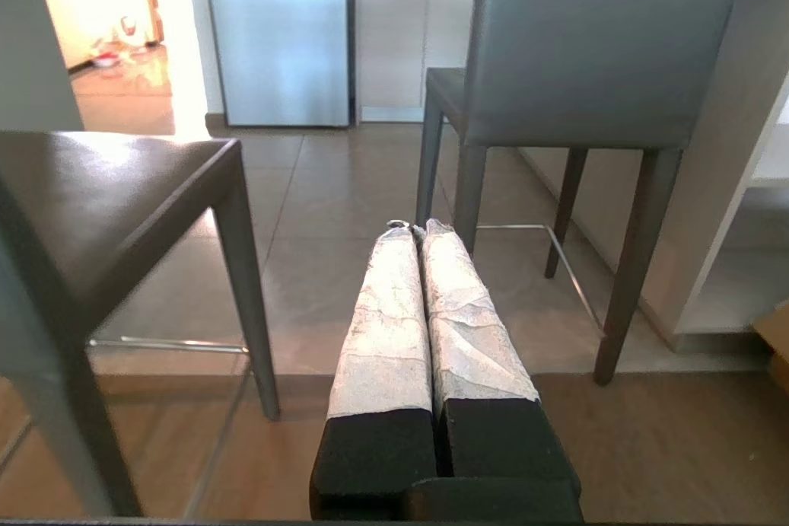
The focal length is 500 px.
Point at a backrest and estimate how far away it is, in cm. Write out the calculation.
Position in the image: (593, 57)
Edge pixels: (467, 67), (713, 67)
Apparent size = 713 − 467 = 246 px
Physical size ≈ 36.7 cm
Depth = focal length × physical size / apparent size = 500 × 36.7 / 246 = 74.6 cm
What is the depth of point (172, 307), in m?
1.29
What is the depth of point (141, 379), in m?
1.08
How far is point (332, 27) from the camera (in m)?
2.27
